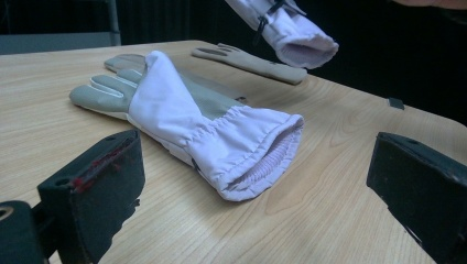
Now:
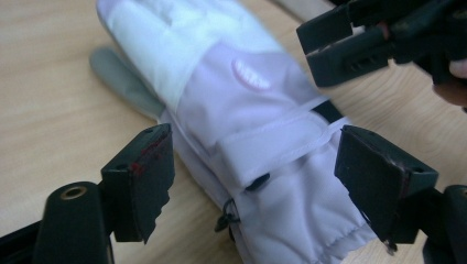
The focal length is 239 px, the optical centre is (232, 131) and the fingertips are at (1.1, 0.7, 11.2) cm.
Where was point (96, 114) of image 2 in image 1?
[72, 126]
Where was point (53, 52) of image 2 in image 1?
[36, 97]
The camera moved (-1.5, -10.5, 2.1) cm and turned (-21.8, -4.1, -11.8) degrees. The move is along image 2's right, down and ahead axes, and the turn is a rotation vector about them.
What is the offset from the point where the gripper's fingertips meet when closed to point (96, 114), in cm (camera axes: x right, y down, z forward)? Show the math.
Same point in image 1: (72, 126)
Lens distortion: small
With the camera's turn undone = (72, 126) rotated by (21.8, 4.1, 11.8) degrees = (94, -2)
Disparity in y = -2 - 114 = -116 px
Pixels from centre = -2 - 131 = -133 px
Depth = (focal length · move down - pixels from centre · move ahead) / disparity = (239 · (-10.5) - (-133) · 2.1) / (-116) = (-2509.5 - (-279.3)) / (-116) = -2230.2 / (-116) = 19.2 cm
Right of the camera = (x - centre x) · depth / focal length = (96 - 232) · 19.2 / 239 = -10.9 cm
Down from the camera = (y - centre y) · depth / focal length = (114 - 131) · 19.2 / 239 = -1.4 cm
Offset = (right, down, depth) - fingertips = (-10.9, -1.4, 19.2) - (1.1, 0.7, 11.2) = (-12.0, -2.1, 8.0) cm
Between the fingers? no
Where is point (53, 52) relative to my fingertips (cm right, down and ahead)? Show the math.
Same point in image 1: (36, 97)
Lens distortion: small
With the camera's turn undone = (36, 97) rotated by (21.8, 4.1, 11.8) degrees = (55, -46)
Disparity in y = -46 - 52 = -98 px
Pixels from centre = -46 - 131 = -177 px
Depth = (focal length · move down - pixels from centre · move ahead) / disparity = (239 · (-10.5) - (-177) · 2.1) / (-98) = (-2509.5 - (-371.7)) / (-98) = -2137.8 / (-98) = 21.8 cm
Right of the camera ≈ -16.5 cm
Down from the camera ≈ -7.3 cm
Offset = (right, down, depth) - fingertips = (-16.5, -7.3, 21.8) - (1.1, 0.7, 11.2) = (-17.6, -8.0, 10.6) cm
Between the fingers? no
